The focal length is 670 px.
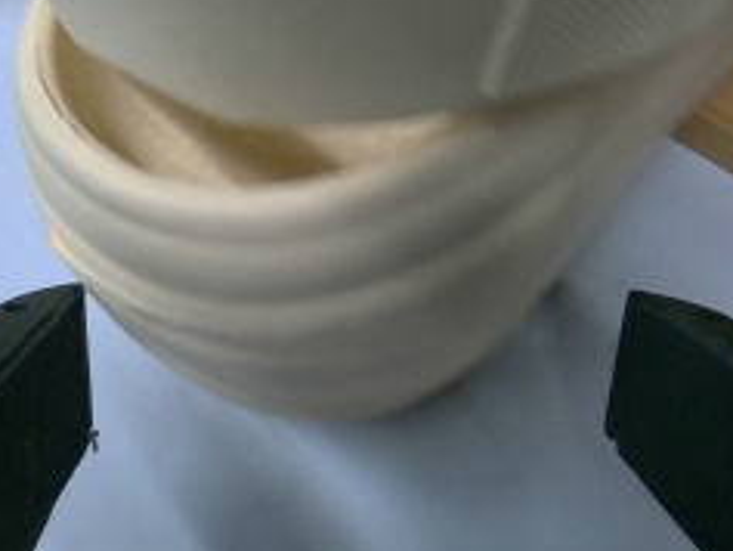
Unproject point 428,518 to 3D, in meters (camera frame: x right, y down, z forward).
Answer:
(0.010, 0.042, 0.119)

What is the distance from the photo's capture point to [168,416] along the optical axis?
0.412 feet

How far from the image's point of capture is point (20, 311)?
80mm

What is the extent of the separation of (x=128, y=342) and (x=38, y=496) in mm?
62

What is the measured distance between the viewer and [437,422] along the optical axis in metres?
0.13

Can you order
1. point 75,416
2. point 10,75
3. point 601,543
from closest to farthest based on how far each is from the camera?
point 75,416 < point 601,543 < point 10,75

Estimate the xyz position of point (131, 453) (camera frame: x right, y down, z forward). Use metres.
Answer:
(-0.044, 0.034, 0.122)

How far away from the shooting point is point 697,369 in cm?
8.3

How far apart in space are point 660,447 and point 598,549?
0.121 ft

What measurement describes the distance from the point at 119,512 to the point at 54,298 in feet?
0.18

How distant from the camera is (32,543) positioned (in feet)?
0.23

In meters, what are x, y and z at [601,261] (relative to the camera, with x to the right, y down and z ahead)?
(0.047, -0.003, 0.143)

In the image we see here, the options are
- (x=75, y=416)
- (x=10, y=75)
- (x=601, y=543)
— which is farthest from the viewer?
(x=10, y=75)

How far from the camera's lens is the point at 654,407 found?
0.09 m

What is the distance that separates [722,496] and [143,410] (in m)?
0.10

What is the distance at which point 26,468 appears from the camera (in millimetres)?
70

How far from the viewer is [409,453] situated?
0.12m

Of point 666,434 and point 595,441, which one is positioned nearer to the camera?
point 666,434

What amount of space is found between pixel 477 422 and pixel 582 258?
0.137ft

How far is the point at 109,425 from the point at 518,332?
8.1 cm

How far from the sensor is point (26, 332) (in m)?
0.07

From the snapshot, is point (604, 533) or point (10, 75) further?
point (10, 75)
